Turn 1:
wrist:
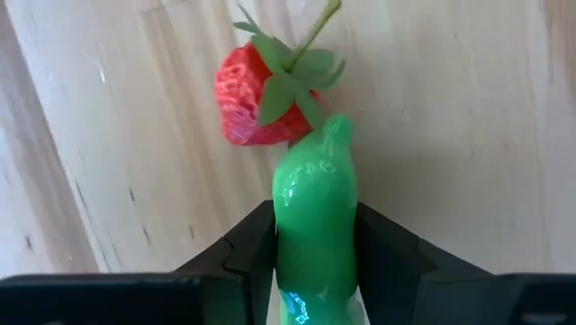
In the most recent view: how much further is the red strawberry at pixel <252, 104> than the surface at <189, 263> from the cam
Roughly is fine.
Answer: 2 cm.
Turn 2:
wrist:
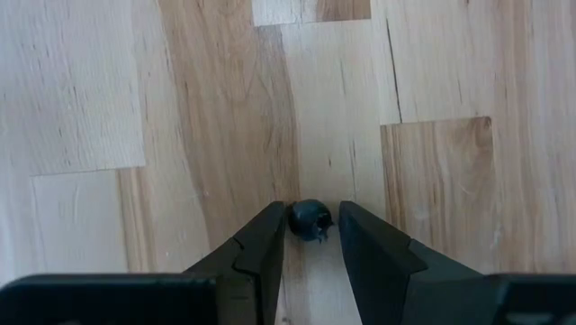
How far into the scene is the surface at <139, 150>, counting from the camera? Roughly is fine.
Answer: 11 cm.
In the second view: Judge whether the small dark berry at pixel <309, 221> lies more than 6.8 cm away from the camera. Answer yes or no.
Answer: Yes.
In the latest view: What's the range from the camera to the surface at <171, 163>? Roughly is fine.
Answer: 11 cm.
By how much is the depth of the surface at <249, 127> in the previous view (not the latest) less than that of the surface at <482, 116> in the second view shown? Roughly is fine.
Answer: 2 cm.
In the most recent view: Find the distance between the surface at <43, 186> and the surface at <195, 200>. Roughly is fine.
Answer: 6 cm.
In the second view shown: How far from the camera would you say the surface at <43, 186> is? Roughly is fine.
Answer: 11 cm.
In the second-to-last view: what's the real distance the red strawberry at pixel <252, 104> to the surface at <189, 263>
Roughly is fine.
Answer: 5 cm.
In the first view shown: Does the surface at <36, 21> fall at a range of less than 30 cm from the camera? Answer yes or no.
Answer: Yes.
